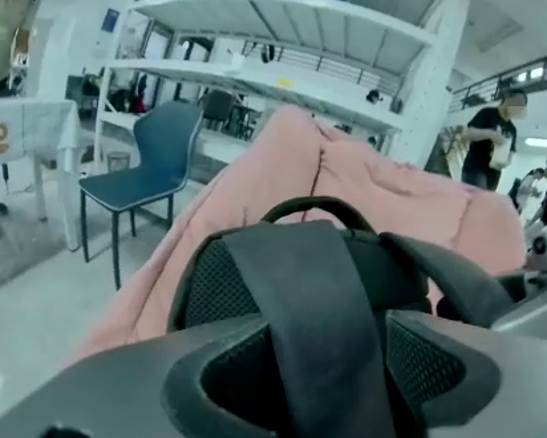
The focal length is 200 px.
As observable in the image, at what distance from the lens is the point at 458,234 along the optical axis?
0.318 m

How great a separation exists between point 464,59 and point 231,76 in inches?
300.98

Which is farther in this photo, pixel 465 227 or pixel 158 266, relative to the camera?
pixel 465 227

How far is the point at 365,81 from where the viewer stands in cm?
521.0

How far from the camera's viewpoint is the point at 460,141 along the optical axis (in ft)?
11.489

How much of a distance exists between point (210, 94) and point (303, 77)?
14.154 feet

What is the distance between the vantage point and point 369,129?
42.54 inches

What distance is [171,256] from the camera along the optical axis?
0.261 metres

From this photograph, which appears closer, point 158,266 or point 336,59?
point 158,266

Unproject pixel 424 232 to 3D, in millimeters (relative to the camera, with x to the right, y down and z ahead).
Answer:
(299, 31, 327)

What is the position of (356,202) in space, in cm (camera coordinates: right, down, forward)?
(15.8, -3.3, 36.2)

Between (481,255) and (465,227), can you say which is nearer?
(481,255)

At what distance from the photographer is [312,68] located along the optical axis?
5800 millimetres

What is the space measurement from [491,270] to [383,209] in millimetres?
278

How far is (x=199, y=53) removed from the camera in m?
5.565

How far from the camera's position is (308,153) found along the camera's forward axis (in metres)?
0.384

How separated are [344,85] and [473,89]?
395.9cm

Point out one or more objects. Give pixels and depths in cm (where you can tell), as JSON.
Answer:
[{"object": "blue chair", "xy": [152, 162], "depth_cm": 104.6}, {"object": "shoulder strap", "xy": [310, 290]}]
